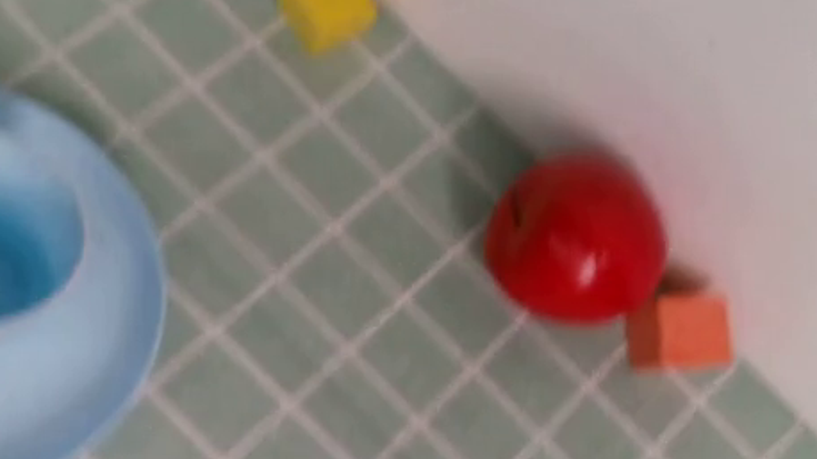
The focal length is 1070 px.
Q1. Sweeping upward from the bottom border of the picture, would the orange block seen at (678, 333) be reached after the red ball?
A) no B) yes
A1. A

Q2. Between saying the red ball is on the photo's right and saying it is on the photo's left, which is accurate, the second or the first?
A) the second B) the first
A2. B

